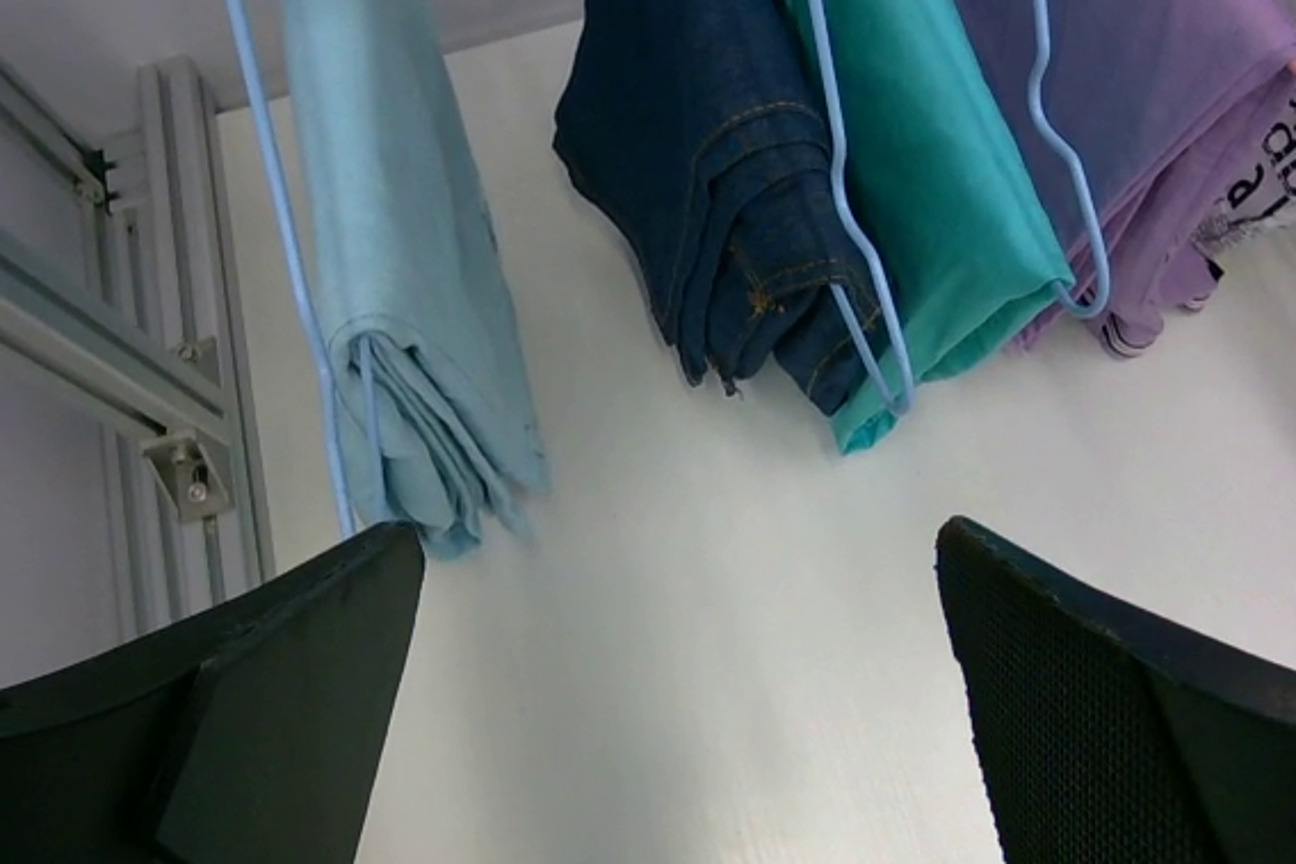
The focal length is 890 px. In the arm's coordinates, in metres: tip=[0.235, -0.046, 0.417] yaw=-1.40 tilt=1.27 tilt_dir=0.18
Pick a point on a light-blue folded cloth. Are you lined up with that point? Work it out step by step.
Light-blue folded cloth: at (400, 267)
Going straight down, the gripper lands at: (701, 726)
Error right in the image ≈ -0.098 m
Error up in the image ≈ 0.127 m
Image right, in the arm's axes = (cos(yaw), sin(yaw)) = (cos(-1.40), sin(-1.40)) = (0.170, -0.985)
Image up, in the arm's axes = (-sin(yaw), cos(yaw)) = (0.985, 0.170)
Move = error right × image right + error up × image up = -0.098 × (0.170, -0.985) + 0.127 × (0.985, 0.170) = (0.108, 0.118) m
Target = tip + move = (0.235, -0.046) + (0.108, 0.118) = (0.343, 0.072) m
Distance to move = √(0.108² + 0.118²) = 0.160 m
Lined up (within 0.02 m)? 0.160 ≥ 0.02, so no
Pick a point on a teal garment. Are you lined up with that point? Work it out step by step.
Teal garment: at (927, 176)
Going straight down, the gripper lands at: (701, 726)
Error right in the image ≈ 0.094 m
Error up in the image ≈ 0.185 m
Image right, in the arm's axes = (cos(yaw), sin(yaw)) = (cos(-1.40), sin(-1.40)) = (0.170, -0.985)
Image up, in the arm's axes = (-sin(yaw), cos(yaw)) = (0.985, 0.170)
Move = error right × image right + error up × image up = 0.094 × (0.170, -0.985) + 0.185 × (0.985, 0.170) = (0.198, -0.061) m
Target = tip + move = (0.235, -0.046) + (0.198, -0.061) = (0.433, -0.107) m
Distance to move = √(0.198² + (-0.061)²) = 0.207 m
Lined up (within 0.02 m)? 0.207 ≥ 0.02, so no
